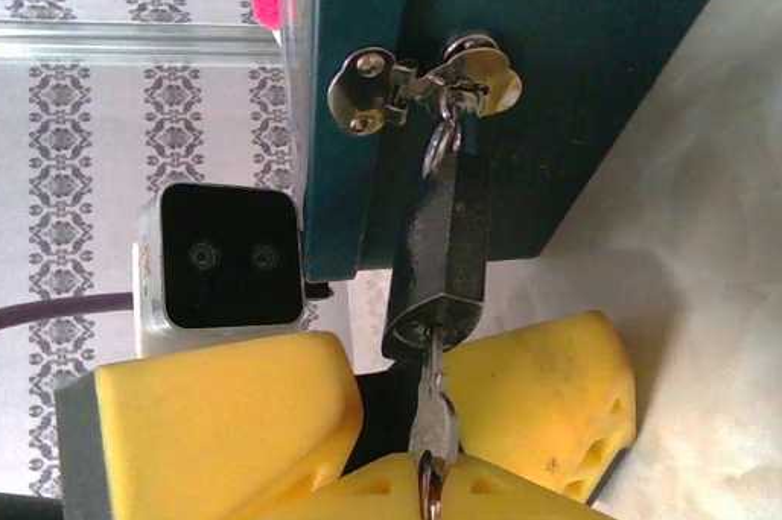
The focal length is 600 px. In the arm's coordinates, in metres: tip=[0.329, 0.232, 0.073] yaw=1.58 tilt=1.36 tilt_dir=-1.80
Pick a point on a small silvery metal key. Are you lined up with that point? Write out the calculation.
Small silvery metal key: at (431, 420)
Going straight down, the gripper lands at: (764, 440)
Error right in the image ~ -0.003 m
Error up in the image ~ 0.009 m
Image right, in the arm's axes = (cos(yaw), sin(yaw)) = (cos(1.58), sin(1.58)) = (-0.009, 1.000)
Image up, in the arm's axes = (-sin(yaw), cos(yaw)) = (-1.000, -0.009)
Move = error right * image right + error up * image up = -0.003 * (-0.009, 1.000) + 0.009 * (-1.000, -0.009) = (-0.009, -0.003) m
Goal = tip + move = (0.329, 0.232) + (-0.009, -0.003) = (0.320, 0.229) m
Distance to move = sqrt((-0.009)**2 + (-0.003)**2) = 0.009 m
Lined up (within 0.02 m)? 0.009 < 0.02, so yes
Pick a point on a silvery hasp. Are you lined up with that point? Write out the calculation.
Silvery hasp: at (419, 82)
Going straight down, the gripper lands at: (764, 440)
Error right in the image ~ -0.032 m
Error up in the image ~ 0.062 m
Image right, in the arm's axes = (cos(yaw), sin(yaw)) = (cos(1.58), sin(1.58)) = (-0.009, 1.000)
Image up, in the arm's axes = (-sin(yaw), cos(yaw)) = (-1.000, -0.009)
Move = error right * image right + error up * image up = -0.032 * (-0.009, 1.000) + 0.062 * (-1.000, -0.009) = (-0.062, -0.033) m
Goal = tip + move = (0.329, 0.232) + (-0.062, -0.033) = (0.267, 0.199) m
Distance to move = sqrt((-0.062)**2 + (-0.033)**2) = 0.070 m
Lined up (within 0.02 m)? 0.070 >= 0.02, so no
